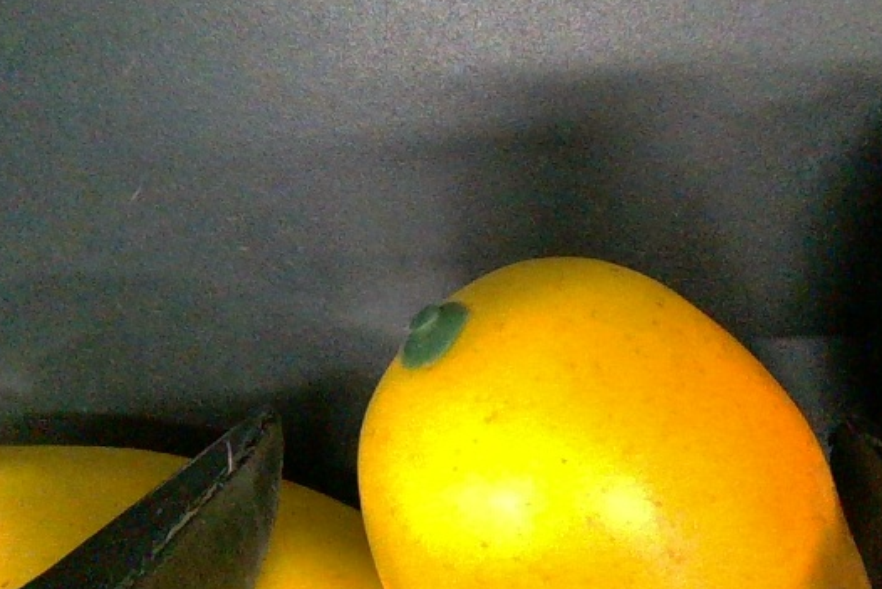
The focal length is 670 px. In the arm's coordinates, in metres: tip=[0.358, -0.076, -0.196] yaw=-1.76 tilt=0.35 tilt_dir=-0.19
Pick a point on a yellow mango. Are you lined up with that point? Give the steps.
Yellow mango: pixel (602, 499)
Where the gripper would land: (554, 436)
Offset right in the image ≈ 0.003 m
Offset up in the image ≈ 0.007 m, ignoring height (the point only appears below the landing spot because of the viewpoint)
Image right, in the arm's axes = (cos(yaw), sin(yaw)) = (cos(-1.76), sin(-1.76)) = (-0.188, -0.982)
Image up, in the arm's axes = (-sin(yaw), cos(yaw)) = (0.982, -0.188)
Move = offset right · image right + offset up · image up = 0.003 · (-0.188, -0.982) + 0.007 · (0.982, -0.188) = (0.006, -0.004) m
New position = tip + move = (0.358, -0.076) + (0.006, -0.004) = (0.364, -0.080) m
Length of the move = √(0.006² + (-0.004)²) = 0.007 m
Lined up (within 0.02 m)? 0.007 < 0.02, so yes
